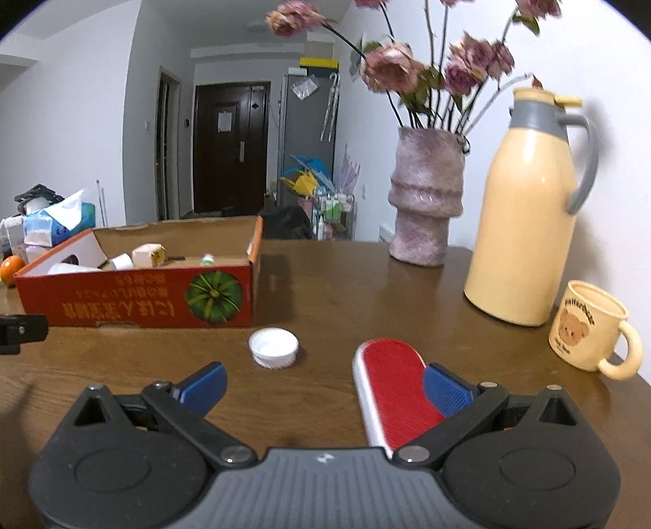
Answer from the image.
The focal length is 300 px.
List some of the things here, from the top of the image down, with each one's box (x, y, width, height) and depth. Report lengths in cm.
1. pink flower: [362, 43, 65, 50]; 28.1 cm
2. pink flower: [445, 57, 33, 39]; 31.2 cm
3. gray refrigerator: [277, 74, 58, 133]; 260.9 cm
4. dark brown door: [193, 83, 77, 132]; 389.2 cm
5. yellow thermos jug: [465, 88, 134, 238]; 28.4 cm
6. purple vase: [389, 128, 76, 139]; 45.4 cm
7. red cardboard box: [15, 217, 247, 111]; 27.4 cm
8. small beige box: [132, 243, 34, 25]; 41.8 cm
9. white bottle cap: [249, 328, 50, 41]; 25.6 cm
10. red and white eraser: [353, 339, 91, 119]; 18.0 cm

